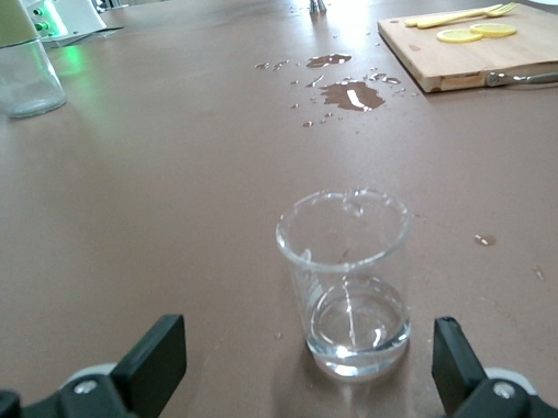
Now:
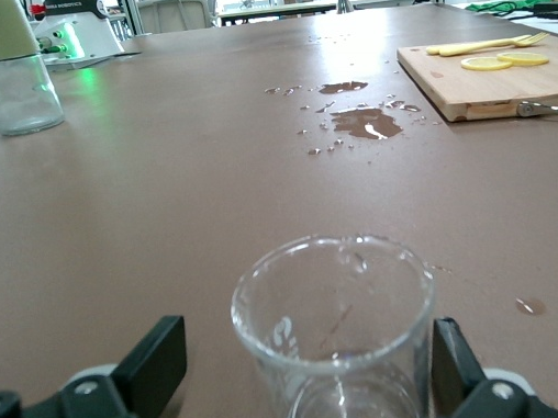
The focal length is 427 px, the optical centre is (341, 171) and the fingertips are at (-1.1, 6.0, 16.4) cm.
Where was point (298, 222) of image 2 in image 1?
[301, 185]
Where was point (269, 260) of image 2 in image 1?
[296, 208]
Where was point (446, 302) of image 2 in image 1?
[422, 240]
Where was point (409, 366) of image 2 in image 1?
[395, 284]
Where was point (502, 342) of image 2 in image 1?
[462, 266]
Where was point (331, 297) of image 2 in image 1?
[338, 236]
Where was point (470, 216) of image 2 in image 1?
[442, 174]
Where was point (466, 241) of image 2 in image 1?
[438, 194]
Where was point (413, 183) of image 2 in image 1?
[395, 149]
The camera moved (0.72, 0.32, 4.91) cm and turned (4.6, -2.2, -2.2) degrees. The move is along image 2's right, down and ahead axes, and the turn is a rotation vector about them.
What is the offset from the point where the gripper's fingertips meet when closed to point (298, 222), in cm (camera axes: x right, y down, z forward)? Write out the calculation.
Same point in image 1: (301, 185)
Lens distortion: small
Without the rotation = (301, 185) rotated by (-4.6, 2.2, 2.2) degrees = (316, 218)
Parallax in x = 316 − 298 = 18 px
Pixels from centre = 316 − 341 = -25 px
Depth = (focal length × move right − pixels from centre × move ahead) / parallax = (427 × 0.72 − (-25) × 4.91) / 18 = (307.44 − (-122.75)) / 18 = 430.19 / 18 = 23.9 cm
Right of the camera = (x − centre x) × depth / focal length = (298 − 341) × 23.9 / 427 = -2.4 cm
Down from the camera = (y − centre y) × depth / focal length = (222 − 171) × 23.9 / 427 = 2.9 cm
From the fingertips = (right, down, depth) − fingertips = (-2.4, 2.9, 23.9) − (-1.1, 6.0, 16.4) = (-1.3, -3.1, 7.5) cm
If I closed now, would that point be between the fingertips? no
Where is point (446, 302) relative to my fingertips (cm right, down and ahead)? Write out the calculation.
Same point in image 1: (422, 240)
Lens distortion: small
Without the rotation = (422, 240) rotated by (-4.6, 2.2, 2.2) degrees = (437, 280)
Parallax in y = 280 − 302 = -22 px
Pixels from centre = 280 − 171 = 109 px
Depth = (focal length × move down − pixels from centre × move ahead) / parallax = (427 × 0.32 − 109 × 4.91) / (-22) = (136.64 − 535.19) / (-22) = -398.55 / (-22) = 18.1 cm
Right of the camera = (x − centre x) × depth / focal length = (446 − 341) × 18.1 / 427 = 4.5 cm
Down from the camera = (y − centre y) × depth / focal length = (302 − 171) × 18.1 / 427 = 5.6 cm
From the fingertips = (right, down, depth) − fingertips = (4.5, 5.6, 18.1) − (-1.1, 6.0, 16.4) = (5.6, -0.4, 1.7) cm
If I closed now, would that point be between the fingertips? no
